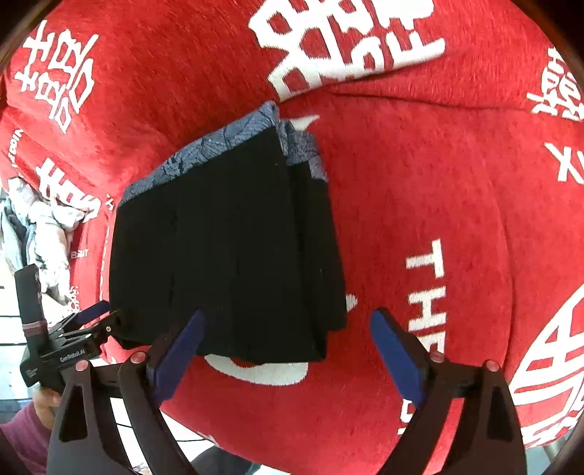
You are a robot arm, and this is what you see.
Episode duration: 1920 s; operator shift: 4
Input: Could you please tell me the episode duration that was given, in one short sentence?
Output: The episode duration given is 1920 s.
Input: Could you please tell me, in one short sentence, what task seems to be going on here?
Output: Someone seems to be folding a dark garment using hand-held grippers.
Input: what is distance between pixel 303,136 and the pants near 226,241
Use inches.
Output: They're about 4.2 inches apart.
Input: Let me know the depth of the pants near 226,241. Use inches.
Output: That's 6.1 inches.
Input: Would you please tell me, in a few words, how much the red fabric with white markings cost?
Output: Can't tell from the photo.
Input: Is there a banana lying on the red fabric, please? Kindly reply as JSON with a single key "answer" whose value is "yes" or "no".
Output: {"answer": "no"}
